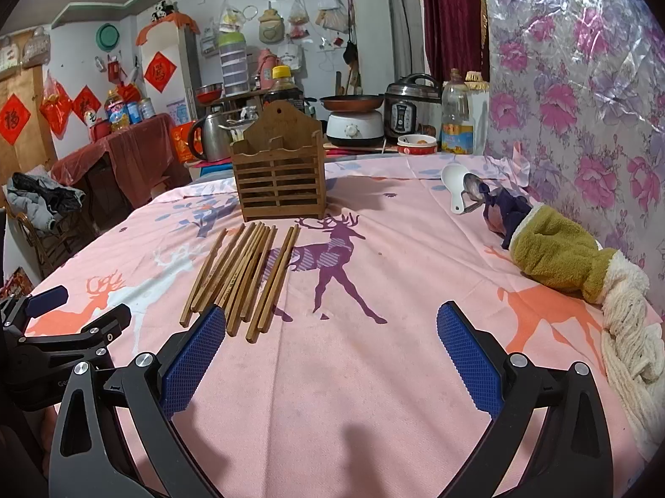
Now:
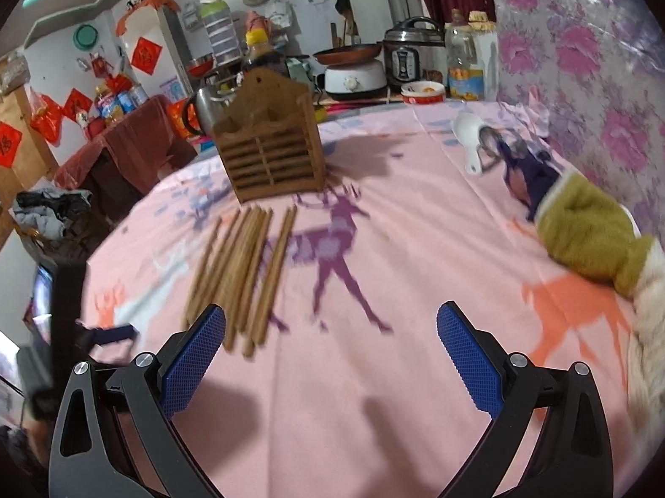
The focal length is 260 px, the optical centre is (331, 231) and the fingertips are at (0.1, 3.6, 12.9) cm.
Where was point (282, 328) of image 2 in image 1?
[286, 318]
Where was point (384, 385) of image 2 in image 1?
[382, 366]
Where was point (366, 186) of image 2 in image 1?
[362, 215]
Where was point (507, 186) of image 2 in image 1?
[486, 221]
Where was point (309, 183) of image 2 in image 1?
[311, 210]
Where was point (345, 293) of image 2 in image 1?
[344, 293]
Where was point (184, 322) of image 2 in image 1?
[186, 309]
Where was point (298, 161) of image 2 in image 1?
[305, 187]
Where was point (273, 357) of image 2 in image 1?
[277, 341]
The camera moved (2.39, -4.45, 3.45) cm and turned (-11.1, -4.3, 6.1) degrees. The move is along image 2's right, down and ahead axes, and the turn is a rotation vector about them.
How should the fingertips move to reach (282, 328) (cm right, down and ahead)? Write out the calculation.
In image 1: (286, 318)
Lens distortion: small
With the camera's turn undone = (286, 318) rotated by (11.1, 4.3, -6.1) degrees = (314, 267)
Parallax in y = 267 - 328 = -61 px
Pixels from centre = 267 - 231 = 36 px
Depth = (focal length · move down - pixels from centre · move ahead) / parallax = (260 · (-4.45) - 36 · 3.45) / (-61) = (-1157 - 124.2) / (-61) = -1281.2 / (-61) = 21.0 cm
Right of the camera ≈ -4.2 cm
Down from the camera ≈ 8.3 cm
From the fingertips = (right, down, depth) - fingertips = (-4.2, 8.3, 21.0) - (0.1, 3.6, 12.9) = (-4.3, 4.7, 8.1) cm
Between the fingers? no
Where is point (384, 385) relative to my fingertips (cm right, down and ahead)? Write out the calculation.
In image 1: (382, 366)
Lens distortion: too large to triangulate
Estimated depth ≈ 15.1 cm
Right of the camera ≈ 3.6 cm
Down from the camera ≈ 10.4 cm
From the fingertips = (right, down, depth) - fingertips = (3.6, 10.4, 15.1) - (0.1, 3.6, 12.9) = (3.5, 6.8, 2.2) cm
Between the fingers? no
